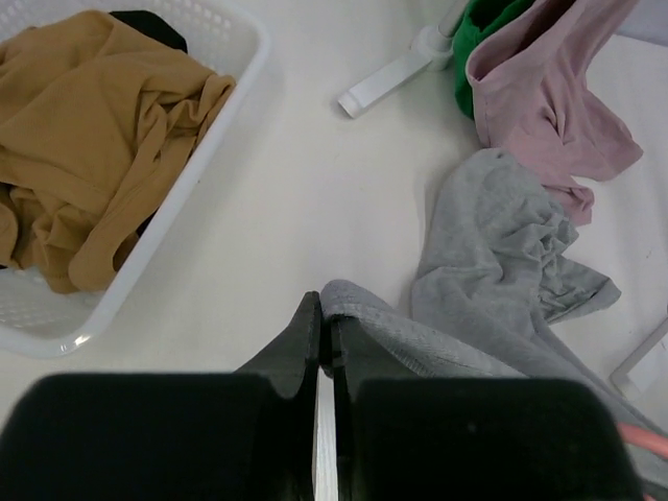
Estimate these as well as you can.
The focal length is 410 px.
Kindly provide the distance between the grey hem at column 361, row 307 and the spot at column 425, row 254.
36.0 cm
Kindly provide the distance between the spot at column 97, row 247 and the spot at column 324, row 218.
23.1 cm
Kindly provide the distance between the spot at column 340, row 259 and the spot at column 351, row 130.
16.7 cm
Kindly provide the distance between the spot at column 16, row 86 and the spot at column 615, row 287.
64.2 cm
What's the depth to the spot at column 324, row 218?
45.8 cm
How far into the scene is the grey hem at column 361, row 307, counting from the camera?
13.0 cm
